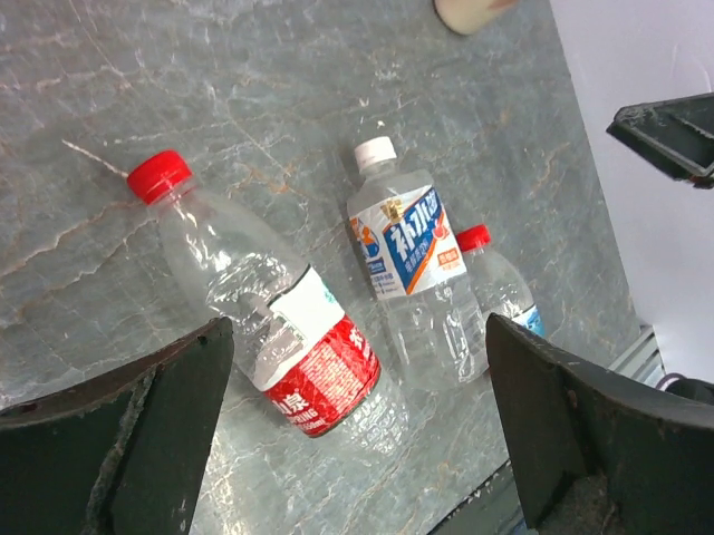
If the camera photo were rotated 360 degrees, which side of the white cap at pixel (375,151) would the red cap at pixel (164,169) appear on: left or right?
left
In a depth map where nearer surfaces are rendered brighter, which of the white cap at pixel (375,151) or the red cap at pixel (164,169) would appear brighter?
the red cap
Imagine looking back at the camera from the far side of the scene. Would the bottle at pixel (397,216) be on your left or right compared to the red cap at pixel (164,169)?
left
